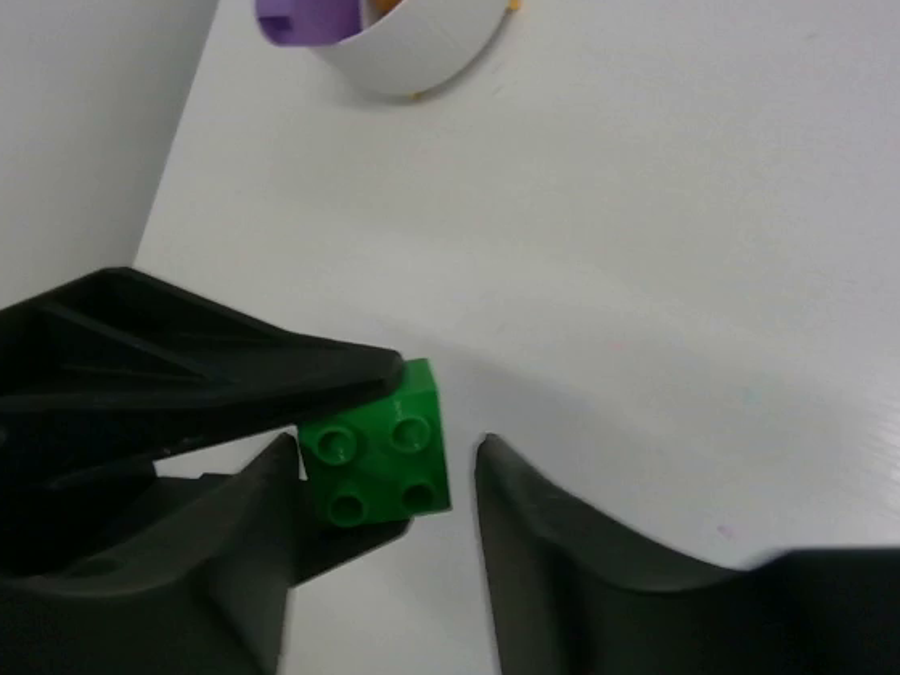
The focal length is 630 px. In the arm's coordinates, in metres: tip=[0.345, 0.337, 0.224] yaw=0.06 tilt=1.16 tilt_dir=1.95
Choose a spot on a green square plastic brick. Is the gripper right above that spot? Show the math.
Green square plastic brick: at (373, 457)
Spot straight below the gripper: (388, 447)
Gap right in the picture ≈ 0.003 m
Gap up in the picture ≈ -0.003 m
Picture right, in the arm's axes = (cos(yaw), sin(yaw)) = (cos(0.06), sin(0.06)) = (0.998, 0.060)
Picture up, in the arm's axes = (-sin(yaw), cos(yaw)) = (-0.060, 0.998)
Move = gap right × picture right + gap up × picture up = 0.003 × (0.998, 0.060) + (-0.003) × (-0.060, 0.998) = (0.003, -0.003) m
Goal = tip + move = (0.345, 0.337) + (0.003, -0.003) = (0.348, 0.334) m
Distance to move = √(0.003² + (-0.003)²) = 0.004 m
Lined up (within 0.02 m)? 0.004 < 0.02, so yes
